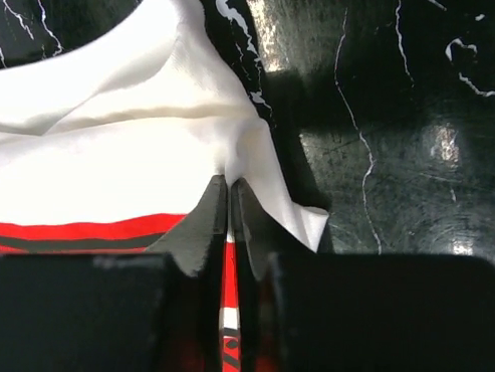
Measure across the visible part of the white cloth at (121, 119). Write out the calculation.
Actual size ~ 9.6 cm
Endpoints: (113, 221), (131, 13)
Size in the image = sqrt((131 - 113)**2 + (221 - 13)**2) = 209 px
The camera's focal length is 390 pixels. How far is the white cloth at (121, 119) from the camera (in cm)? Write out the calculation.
Depth = focal length * actual size / size in the image = 390 * 9.6 / 209 = 17.9 cm
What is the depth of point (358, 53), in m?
0.14
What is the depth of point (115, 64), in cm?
17.2
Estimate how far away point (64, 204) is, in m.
0.20
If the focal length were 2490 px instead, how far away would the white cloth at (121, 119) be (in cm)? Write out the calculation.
Depth = focal length * actual size / size in the image = 2490 * 9.6 / 209 = 114.4 cm
